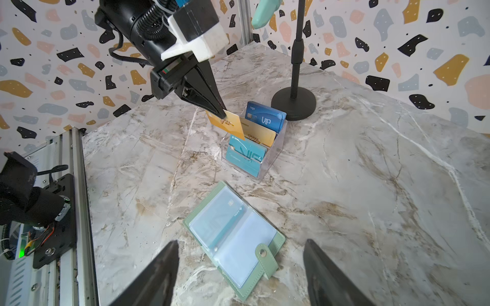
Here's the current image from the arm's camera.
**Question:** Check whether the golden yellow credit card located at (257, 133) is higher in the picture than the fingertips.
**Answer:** Yes

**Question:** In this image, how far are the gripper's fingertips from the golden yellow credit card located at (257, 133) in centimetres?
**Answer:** 27.3 cm

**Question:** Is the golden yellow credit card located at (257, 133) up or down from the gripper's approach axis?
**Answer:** Down

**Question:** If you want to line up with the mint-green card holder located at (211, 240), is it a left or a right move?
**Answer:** Left

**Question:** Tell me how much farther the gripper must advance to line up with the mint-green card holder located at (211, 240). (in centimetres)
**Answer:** 13.4 cm

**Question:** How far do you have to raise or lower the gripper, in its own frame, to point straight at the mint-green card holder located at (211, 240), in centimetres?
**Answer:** 16.9 cm down

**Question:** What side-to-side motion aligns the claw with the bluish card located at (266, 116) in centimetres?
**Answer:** 5.6 cm to the right

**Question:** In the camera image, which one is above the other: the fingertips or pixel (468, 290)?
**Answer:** The fingertips

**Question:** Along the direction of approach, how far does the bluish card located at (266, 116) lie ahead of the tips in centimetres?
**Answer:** 28.8 cm

